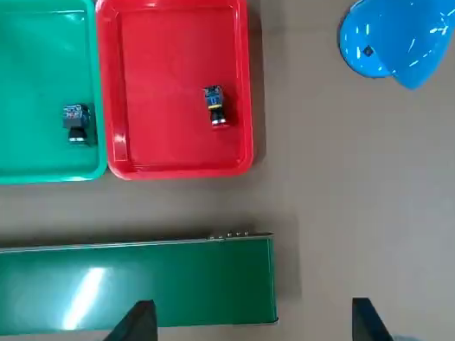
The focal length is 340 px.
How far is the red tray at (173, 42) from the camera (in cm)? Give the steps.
True size ≈ 26.0 cm
Edge pixels: (103, 85), (249, 78)
Size in the image = √((249 - 103)² + (85 - 78)²) = 146 px
Depth = focal length × true size / size in the image = 340 × 26.0 / 146 = 60.5 cm
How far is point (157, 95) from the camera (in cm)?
61.9
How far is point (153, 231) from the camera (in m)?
0.642
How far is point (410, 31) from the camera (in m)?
0.317
